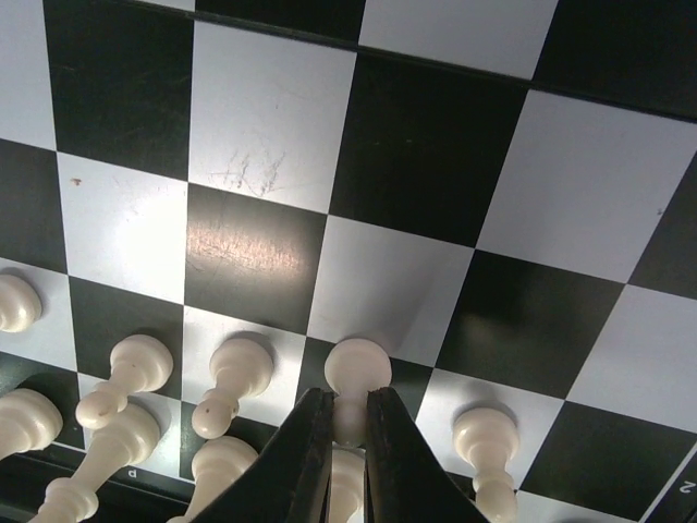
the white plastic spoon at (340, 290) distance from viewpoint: No white plastic spoon in view
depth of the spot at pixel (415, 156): 0.08m
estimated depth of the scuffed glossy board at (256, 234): 0.09m
